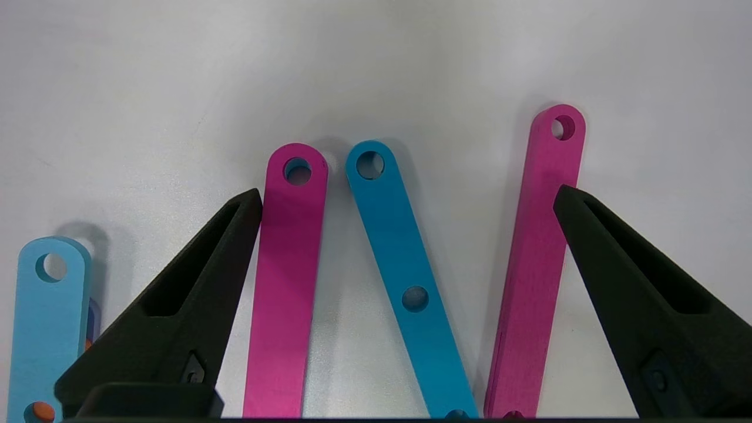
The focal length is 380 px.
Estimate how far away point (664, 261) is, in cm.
8.7
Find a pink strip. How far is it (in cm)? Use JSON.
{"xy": [285, 282], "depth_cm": 13.0}
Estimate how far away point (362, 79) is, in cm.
13.7
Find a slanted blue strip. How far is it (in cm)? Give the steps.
Position in the image: (405, 277)
Endpoints: (386, 290), (433, 274)
Apparent size = √((433 − 386)² + (290 − 274)²) = 50 px
True size ≈ 1.8 cm
Depth = focal length × true size ÷ apparent size = 380 × 1.8 ÷ 50 = 13.7 cm
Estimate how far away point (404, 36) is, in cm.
13.7
